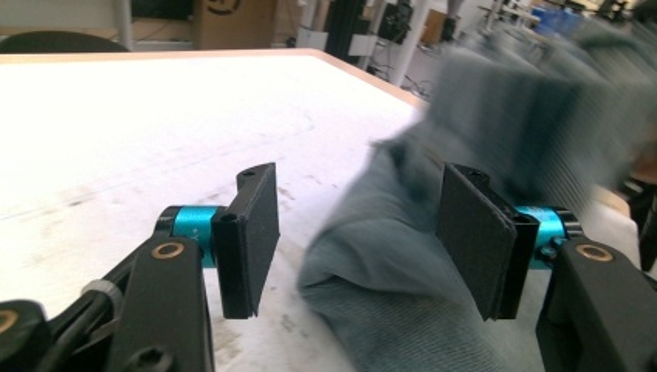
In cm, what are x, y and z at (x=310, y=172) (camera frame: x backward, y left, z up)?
(-27.8, 1.5, 1.1)

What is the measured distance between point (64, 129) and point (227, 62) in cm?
24.0

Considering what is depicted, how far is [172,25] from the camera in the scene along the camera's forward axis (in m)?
2.382

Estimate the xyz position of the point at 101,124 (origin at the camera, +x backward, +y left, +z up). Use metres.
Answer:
(-0.259, 0.176, 0.047)

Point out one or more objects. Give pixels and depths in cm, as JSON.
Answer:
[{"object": "shorts", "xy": [403, 264], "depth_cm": 14.5}]

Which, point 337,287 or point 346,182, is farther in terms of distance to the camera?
point 346,182

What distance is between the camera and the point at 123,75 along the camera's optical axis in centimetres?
33.7

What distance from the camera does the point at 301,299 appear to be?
0.580 ft

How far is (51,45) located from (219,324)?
3.581ft

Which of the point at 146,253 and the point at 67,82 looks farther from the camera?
the point at 67,82

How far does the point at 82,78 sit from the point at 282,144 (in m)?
0.197

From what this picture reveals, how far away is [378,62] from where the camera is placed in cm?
298.7

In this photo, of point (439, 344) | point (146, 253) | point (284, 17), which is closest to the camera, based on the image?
point (146, 253)

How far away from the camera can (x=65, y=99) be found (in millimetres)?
273

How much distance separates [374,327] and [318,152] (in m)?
0.184

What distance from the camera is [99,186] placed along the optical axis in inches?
8.10

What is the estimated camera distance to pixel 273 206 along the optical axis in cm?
10.3

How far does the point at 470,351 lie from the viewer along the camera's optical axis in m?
0.144
